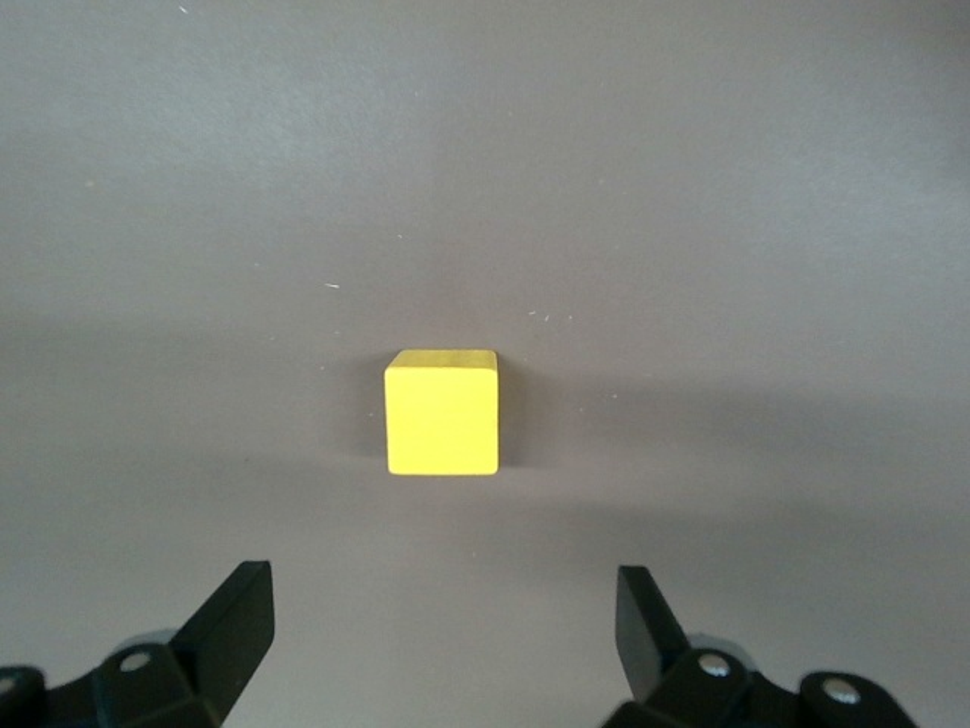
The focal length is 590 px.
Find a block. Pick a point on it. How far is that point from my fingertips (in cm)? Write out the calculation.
Where the fingertips would meet: pixel (450, 580), depth ~ 16.4 cm
Block: pixel (440, 390), depth ~ 24.6 cm
Forward = object depth - fingertip depth = 24.6 - 16.4 = 8.2 cm
Right of the fingertips ~ -0.9 cm
Down from the fingertips ~ -5.0 cm
Distance = sqrt(forward**2 + right**2 + down**2) = sqrt(8.2**2 + (-0.9)**2 + (-5.0)**2) = 9.6 cm
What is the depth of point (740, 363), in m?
0.295
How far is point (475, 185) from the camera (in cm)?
28.4
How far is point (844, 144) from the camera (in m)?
0.274
